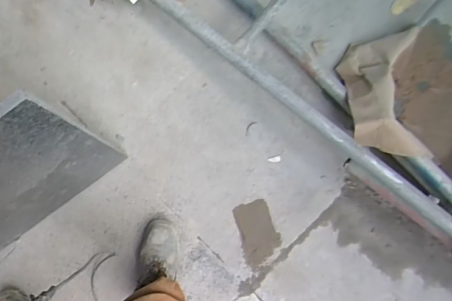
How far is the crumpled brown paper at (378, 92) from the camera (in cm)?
105.2
